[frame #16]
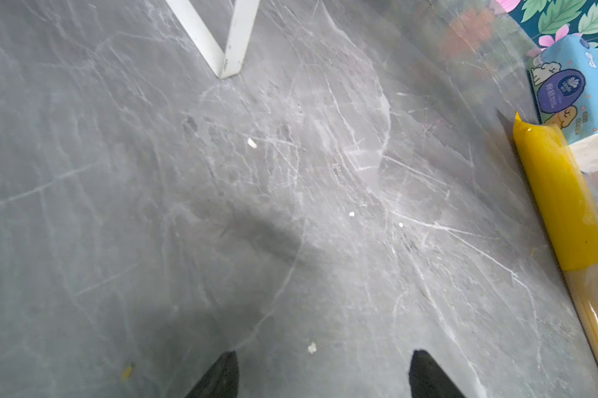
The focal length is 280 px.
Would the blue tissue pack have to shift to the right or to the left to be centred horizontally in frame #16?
Left.
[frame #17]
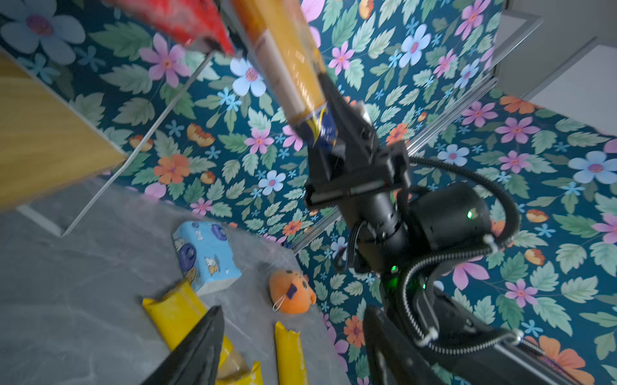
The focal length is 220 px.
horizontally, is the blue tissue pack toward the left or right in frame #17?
Left.
